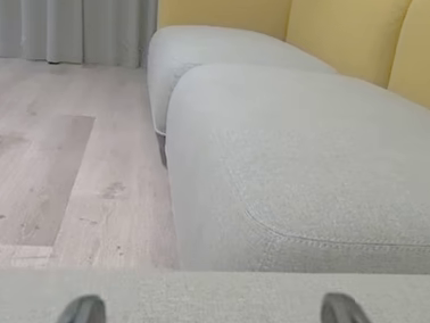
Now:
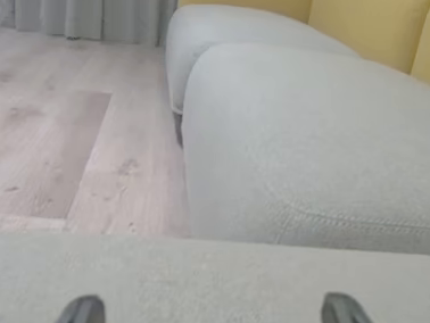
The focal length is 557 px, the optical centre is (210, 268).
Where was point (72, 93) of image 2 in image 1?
[55, 118]
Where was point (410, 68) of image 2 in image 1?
[386, 83]
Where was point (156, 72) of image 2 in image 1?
[138, 93]
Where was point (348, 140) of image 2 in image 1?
[327, 160]
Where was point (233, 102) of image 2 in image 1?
[213, 126]
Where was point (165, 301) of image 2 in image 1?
out of view
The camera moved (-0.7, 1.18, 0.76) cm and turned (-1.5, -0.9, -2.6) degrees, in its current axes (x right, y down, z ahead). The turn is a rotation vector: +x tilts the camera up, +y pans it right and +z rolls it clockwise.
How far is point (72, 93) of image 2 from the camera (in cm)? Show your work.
Same point in image 1: (55, 118)
Lens distortion: small
Corrected for the turn = (55, 118) rotated by (1.5, 0.9, 2.6) degrees = (71, 96)
Parallax in y = 96 - 93 = 3 px, too small to triangulate
Depth ~ 216.0 cm
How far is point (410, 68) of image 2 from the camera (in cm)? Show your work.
Same point in image 1: (386, 83)
Lens distortion: small
Corrected for the turn = (386, 83) rotated by (1.5, 0.9, 2.6) degrees = (406, 74)
Parallax in y = 74 - 68 = 6 px, too small to triangulate
Depth ~ 159.5 cm
